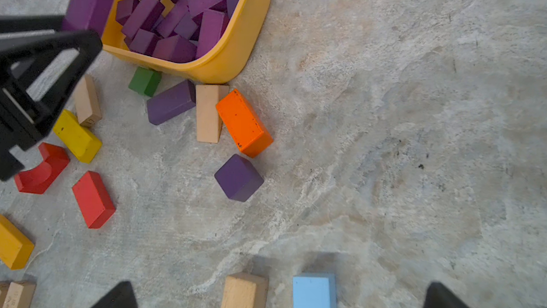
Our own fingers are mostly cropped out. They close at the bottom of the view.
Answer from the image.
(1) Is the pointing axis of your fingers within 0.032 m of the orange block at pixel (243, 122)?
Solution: no
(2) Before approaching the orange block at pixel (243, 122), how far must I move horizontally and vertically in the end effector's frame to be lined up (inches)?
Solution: left by 1.9 in / down by 1.8 in
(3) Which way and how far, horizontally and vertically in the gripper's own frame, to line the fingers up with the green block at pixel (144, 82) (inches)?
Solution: left by 7.6 in / down by 1.4 in
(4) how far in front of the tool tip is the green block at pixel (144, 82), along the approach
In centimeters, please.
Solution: approx. 31.3 cm
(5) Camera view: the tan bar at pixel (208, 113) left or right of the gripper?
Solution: left
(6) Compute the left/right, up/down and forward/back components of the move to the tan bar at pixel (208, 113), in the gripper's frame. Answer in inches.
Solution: left by 3.7 in / down by 2.0 in / forward by 10.1 in
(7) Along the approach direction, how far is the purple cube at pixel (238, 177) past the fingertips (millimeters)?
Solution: approx. 184 mm
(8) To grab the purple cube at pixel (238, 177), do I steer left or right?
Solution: left
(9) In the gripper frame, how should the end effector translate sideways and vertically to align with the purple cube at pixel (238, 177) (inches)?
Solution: left by 2.0 in / down by 3.3 in
